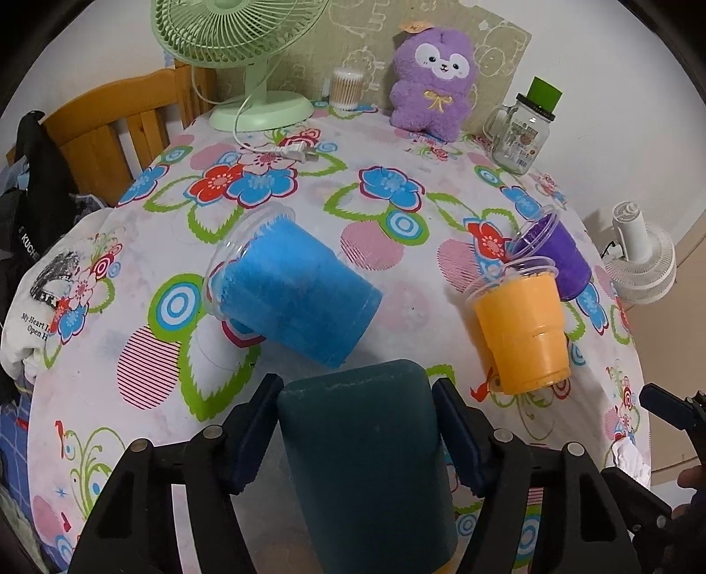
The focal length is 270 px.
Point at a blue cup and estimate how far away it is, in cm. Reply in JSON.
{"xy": [273, 280], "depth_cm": 12.3}
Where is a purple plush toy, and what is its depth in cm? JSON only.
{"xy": [432, 82], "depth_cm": 29.5}
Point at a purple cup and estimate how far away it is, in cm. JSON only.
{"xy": [545, 238], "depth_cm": 19.3}
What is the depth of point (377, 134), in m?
0.34
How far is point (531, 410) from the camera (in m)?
0.17
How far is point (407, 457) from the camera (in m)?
0.09
